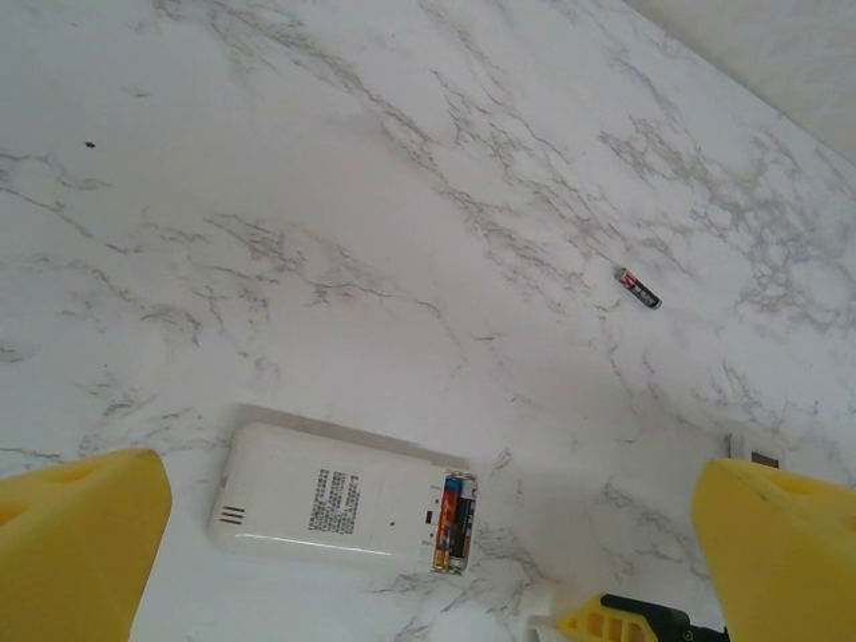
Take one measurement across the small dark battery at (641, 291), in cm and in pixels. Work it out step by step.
Real size ≈ 4.3 cm
Edges: (617, 270), (658, 307)
Size in pixels = √((658 − 617)² + (307 − 270)²) = 55 px
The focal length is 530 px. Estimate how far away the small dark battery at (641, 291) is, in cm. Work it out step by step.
Distance from the camera = focal length × real size ÷ size in pixels = 530 × 4.3 ÷ 55 = 41.4 cm
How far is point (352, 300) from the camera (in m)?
0.277
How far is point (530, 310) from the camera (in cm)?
33.8
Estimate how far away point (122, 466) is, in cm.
8.4
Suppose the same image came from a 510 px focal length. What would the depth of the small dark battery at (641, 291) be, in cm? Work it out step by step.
Distance from the camera = focal length × real size ÷ size in pixels = 510 × 4.3 ÷ 55 = 39.9 cm
